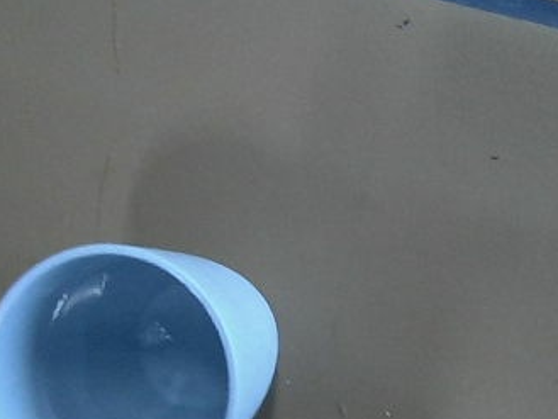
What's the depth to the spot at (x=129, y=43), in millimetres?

339 millimetres

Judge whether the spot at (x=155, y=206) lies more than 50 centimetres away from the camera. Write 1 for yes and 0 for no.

0

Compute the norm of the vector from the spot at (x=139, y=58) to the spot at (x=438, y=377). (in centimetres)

18.1 centimetres

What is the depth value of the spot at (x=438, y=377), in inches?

12.1 inches

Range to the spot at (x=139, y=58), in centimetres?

33.8 centimetres

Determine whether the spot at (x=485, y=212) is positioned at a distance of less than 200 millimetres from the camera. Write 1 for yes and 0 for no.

0

